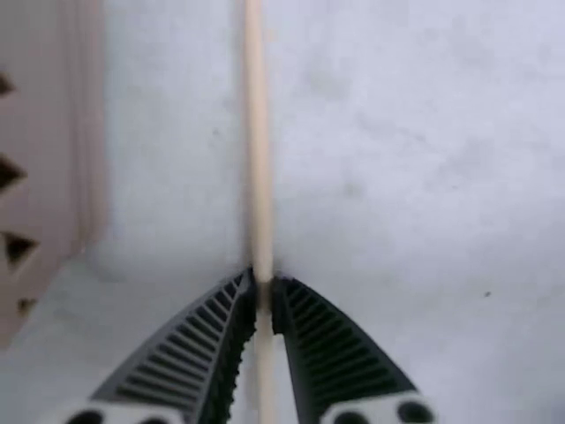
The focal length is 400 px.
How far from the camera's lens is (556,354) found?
15.0 cm

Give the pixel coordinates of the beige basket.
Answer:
(44, 132)

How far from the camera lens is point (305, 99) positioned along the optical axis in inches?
3.82

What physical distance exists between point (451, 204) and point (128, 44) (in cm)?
9.3

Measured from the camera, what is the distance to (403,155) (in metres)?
0.105

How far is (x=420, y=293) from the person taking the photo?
0.131 meters

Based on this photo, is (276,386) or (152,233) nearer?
(152,233)

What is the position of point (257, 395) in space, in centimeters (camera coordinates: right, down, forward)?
(-0.9, 7.1, 15.6)

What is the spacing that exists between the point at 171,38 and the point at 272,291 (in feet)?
0.241

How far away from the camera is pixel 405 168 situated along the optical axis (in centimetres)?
10.7

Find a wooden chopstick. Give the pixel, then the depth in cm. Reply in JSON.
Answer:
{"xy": [257, 132], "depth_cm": 10.1}

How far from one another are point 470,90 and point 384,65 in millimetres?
23

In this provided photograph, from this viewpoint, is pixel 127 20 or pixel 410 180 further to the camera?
pixel 410 180

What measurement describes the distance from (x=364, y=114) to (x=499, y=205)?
0.049 metres

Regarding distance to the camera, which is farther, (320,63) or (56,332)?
(56,332)

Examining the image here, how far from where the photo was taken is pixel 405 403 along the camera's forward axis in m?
0.076

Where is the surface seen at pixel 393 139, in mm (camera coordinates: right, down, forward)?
(29, -19, 103)

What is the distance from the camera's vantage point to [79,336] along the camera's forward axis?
13.5 centimetres

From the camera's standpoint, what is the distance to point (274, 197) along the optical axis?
11.1 cm
